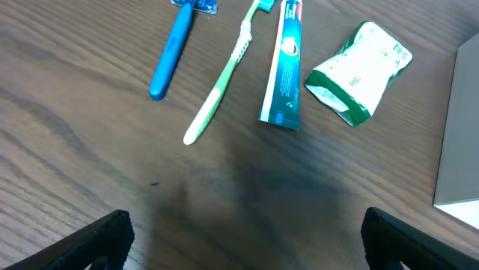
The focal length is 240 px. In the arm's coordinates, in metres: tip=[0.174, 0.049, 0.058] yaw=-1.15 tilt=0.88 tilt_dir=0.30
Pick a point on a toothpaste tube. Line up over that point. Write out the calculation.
Toothpaste tube: at (280, 109)
Where the gripper would land: (223, 230)
Gap right in the picture ≈ 0.041 m
Gap up in the picture ≈ 0.088 m
Picture right, in the arm's axes = (cos(yaw), sin(yaw)) = (cos(-1.15), sin(-1.15)) = (0.408, -0.913)
Picture up, in the arm's axes = (-sin(yaw), cos(yaw)) = (0.913, 0.408)
Move = gap right · picture right + gap up · picture up = 0.041 · (0.408, -0.913) + 0.088 · (0.913, 0.408) = (0.097, -0.002) m
New position = tip + move = (0.174, 0.049) + (0.097, -0.002) = (0.271, 0.047) m
Length of the move = √(0.097² + (-0.002)²) = 0.097 m
Lined up before the move (within 0.02 m)? 0.097 ≥ 0.02, so no
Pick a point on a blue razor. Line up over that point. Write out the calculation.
Blue razor: at (177, 41)
Where the gripper would land: (223, 230)
Gap right in the picture ≈ -0.045 m
Gap up in the picture ≈ 0.143 m
Picture right, in the arm's axes = (cos(yaw), sin(yaw)) = (cos(-1.15), sin(-1.15)) = (0.408, -0.913)
Picture up, in the arm's axes = (-sin(yaw), cos(yaw)) = (0.913, 0.408)
Move = gap right · picture right + gap up · picture up = -0.045 · (0.408, -0.913) + 0.143 · (0.913, 0.408) = (0.112, 0.099) m
New position = tip + move = (0.174, 0.049) + (0.112, 0.099) = (0.286, 0.148) m
Length of the move = √(0.112² + 0.099²) = 0.149 m
Lined up before the move (within 0.02 m)? 0.149 ≥ 0.02, so no
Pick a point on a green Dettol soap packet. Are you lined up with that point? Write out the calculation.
Green Dettol soap packet: at (348, 81)
Where the gripper would land: (223, 230)
Gap right in the picture ≈ 0.088 m
Gap up in the picture ≈ 0.104 m
Picture right, in the arm's axes = (cos(yaw), sin(yaw)) = (cos(-1.15), sin(-1.15)) = (0.408, -0.913)
Picture up, in the arm's axes = (-sin(yaw), cos(yaw)) = (0.913, 0.408)
Move = gap right · picture right + gap up · picture up = 0.088 · (0.408, -0.913) + 0.104 · (0.913, 0.408) = (0.131, -0.038) m
New position = tip + move = (0.174, 0.049) + (0.131, -0.038) = (0.305, 0.011) m
Length of the move = √(0.131² + (-0.038)²) = 0.136 m
Lined up (within 0.02 m)? 0.136 ≥ 0.02, so no
